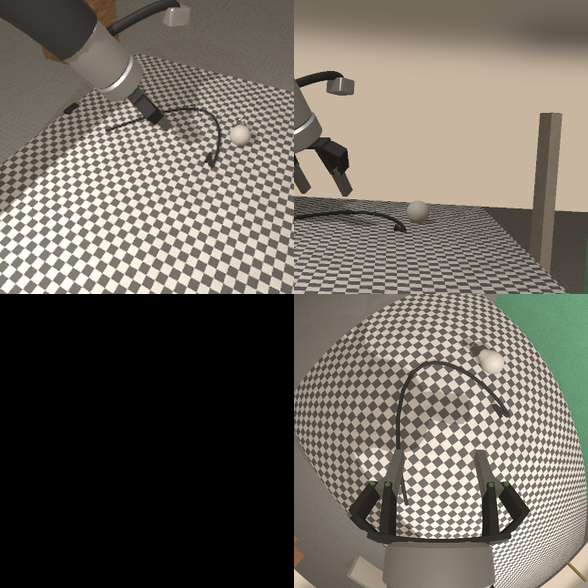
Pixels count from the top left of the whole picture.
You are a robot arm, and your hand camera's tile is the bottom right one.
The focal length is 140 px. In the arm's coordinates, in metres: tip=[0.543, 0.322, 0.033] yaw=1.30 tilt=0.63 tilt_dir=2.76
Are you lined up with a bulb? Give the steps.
Bulb: at (488, 359)
Going straight down, the gripper lands at: (436, 448)
Offset right in the picture ≈ 0.069 m
Offset up in the picture ≈ 0.128 m
Picture right, in the arm's axes = (cos(yaw), sin(yaw)) = (cos(1.30), sin(1.30)) = (0.267, 0.964)
Picture up, in the arm's axes = (-sin(yaw), cos(yaw)) = (-0.964, 0.267)
Move = offset right × picture right + offset up × picture up = 0.069 × (0.267, 0.964) + 0.128 × (-0.964, 0.267) = (-0.105, 0.101) m
New position = tip + move = (0.543, 0.322) + (-0.105, 0.101) = (0.438, 0.423) m
Distance to move = √((-0.105)² + 0.101²) = 0.146 m
Lined up (within 0.02 m)? 0.146 ≥ 0.02, so no
